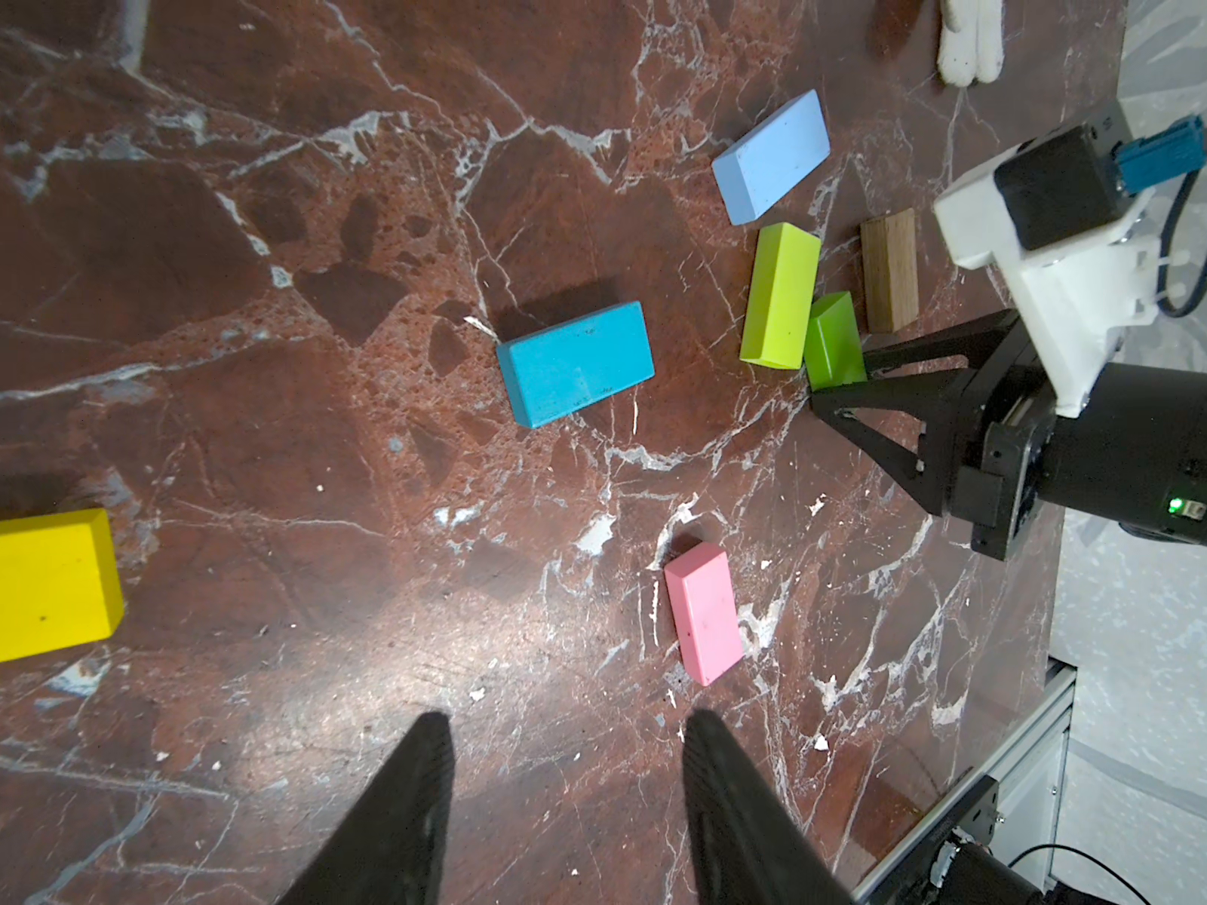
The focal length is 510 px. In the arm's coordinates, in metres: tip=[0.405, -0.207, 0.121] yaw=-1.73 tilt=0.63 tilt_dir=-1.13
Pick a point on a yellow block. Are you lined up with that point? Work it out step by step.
Yellow block: at (26, 595)
Going straight down, the gripper lands at: (419, 562)
Error right in the image ≈ -0.099 m
Error up in the image ≈ 0.015 m, ignoring height (the point only appears below the landing spot because of the viewpoint)
Image right, in the arm's axes = (cos(yaw), sin(yaw)) = (cos(-1.73), sin(-1.73)) = (-0.159, -0.987)
Image up, in the arm's axes = (-sin(yaw), cos(yaw)) = (0.987, -0.159)
Move = error right · image right + error up · image up = -0.099 · (-0.159, -0.987) + 0.015 · (0.987, -0.159) = (0.031, 0.095) m
New position = tip + move = (0.405, -0.207) + (0.031, 0.095) = (0.436, -0.112) m
Distance to move = √(0.031² + 0.095²) = 0.100 m
Lined up (within 0.02 m)? 0.100 ≥ 0.02, so no
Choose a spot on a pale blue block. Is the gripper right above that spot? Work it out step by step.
Pale blue block: at (775, 155)
Going straight down, the gripper lands at: (419, 562)
Error right in the image ≈ 0.160 m
Error up in the image ≈ 0.154 m
Image right, in the arm's axes = (cos(yaw), sin(yaw)) = (cos(-1.73), sin(-1.73)) = (-0.159, -0.987)
Image up, in the arm's axes = (-sin(yaw), cos(yaw)) = (0.987, -0.159)
Move = error right · image right + error up · image up = 0.160 · (-0.159, -0.987) + 0.154 · (0.987, -0.159) = (0.127, -0.182) m
New position = tip + move = (0.405, -0.207) + (0.127, -0.182) = (0.532, -0.389) m
Distance to move = √(0.127² + (-0.182)²) = 0.222 m
Lined up (within 0.02 m)? 0.222 ≥ 0.02, so no
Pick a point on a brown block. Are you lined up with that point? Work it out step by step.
Brown block: at (891, 259)
Going straight down, the gripper lands at: (419, 562)
Error right in the image ≈ 0.262 m
Error up in the image ≈ 0.123 m
Image right, in the arm's axes = (cos(yaw), sin(yaw)) = (cos(-1.73), sin(-1.73)) = (-0.159, -0.987)
Image up, in the arm's axes = (-sin(yaw), cos(yaw)) = (0.987, -0.159)
Move = error right · image right + error up · image up = 0.262 · (-0.159, -0.987) + 0.123 · (0.987, -0.159) = (0.080, -0.278) m
New position = tip + move = (0.405, -0.207) + (0.080, -0.278) = (0.485, -0.485) m
Distance to move = √(0.080² + (-0.278)²) = 0.289 m
Lined up (within 0.02 m)? 0.289 ≥ 0.02, so no
